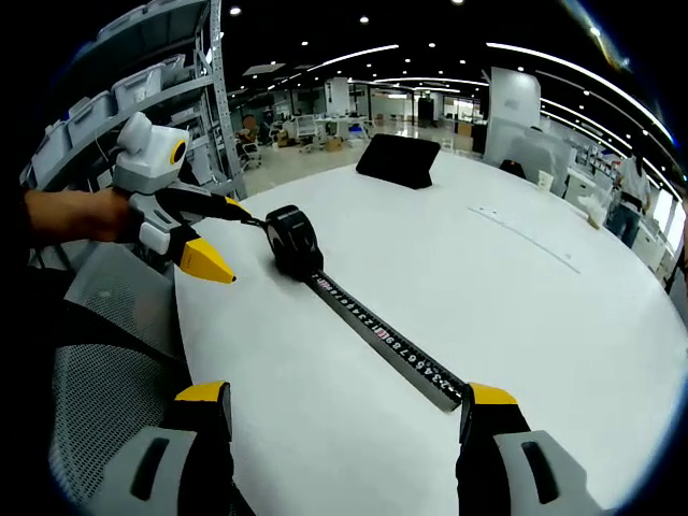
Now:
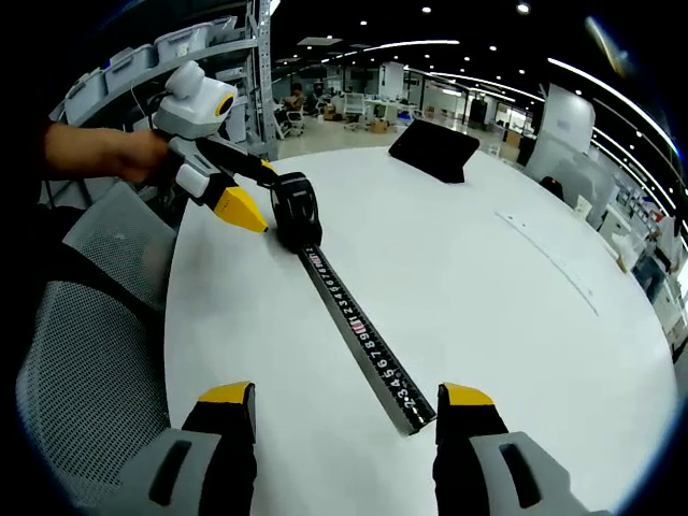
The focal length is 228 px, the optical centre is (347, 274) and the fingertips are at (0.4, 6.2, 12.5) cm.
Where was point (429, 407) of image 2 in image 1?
[462, 383]
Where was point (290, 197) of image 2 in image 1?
[290, 230]
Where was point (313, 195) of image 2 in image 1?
[310, 224]
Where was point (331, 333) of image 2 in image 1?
[356, 344]
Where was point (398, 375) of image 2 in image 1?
[428, 364]
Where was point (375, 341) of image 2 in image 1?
[400, 341]
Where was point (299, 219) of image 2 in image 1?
[302, 250]
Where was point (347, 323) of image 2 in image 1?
[372, 332]
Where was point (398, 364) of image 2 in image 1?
[425, 356]
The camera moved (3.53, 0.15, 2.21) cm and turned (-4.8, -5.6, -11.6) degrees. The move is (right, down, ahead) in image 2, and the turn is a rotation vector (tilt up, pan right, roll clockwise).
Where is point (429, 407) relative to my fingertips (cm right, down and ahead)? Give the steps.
In image 1: (462, 383)
Lens distortion: too large to triangulate
Estimated depth ≈ 14.4 cm
Right of the camera ≈ 6.3 cm
Down from the camera ≈ 10.2 cm
From the fingertips = (right, down, depth) − fingertips = (6.3, 10.2, 14.4) − (0.4, 6.2, 12.5) = (5.9, 4.0, 1.9) cm
Between the fingers? no
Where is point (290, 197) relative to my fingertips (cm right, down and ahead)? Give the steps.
In image 1: (290, 230)
Lens distortion: small
With the camera's turn undone = (290, 230) rotated by (4.8, 5.6, 11.6) degrees = (324, 202)
Disparity in x = 324 − 290 = 34 px
Pixels from centre = 324 − 347 = -23 px
Depth = (focal length × move right − pixels from centre × move ahead) / disparity = (228 × 3.53 − (-23) × 2.21) / 34 = (804.84 − (-50.83)) / 34 = 855.67 / 34 = 25.2 cm
Right of the camera ≈ -6.6 cm
Down from the camera ≈ -9.1 cm
From the fingertips = (right, down, depth) − fingertips = (-6.6, -9.1, 25.2) − (0.4, 6.2, 12.5) = (-7.0, -15.3, 12.7) cm
Between the fingers? no
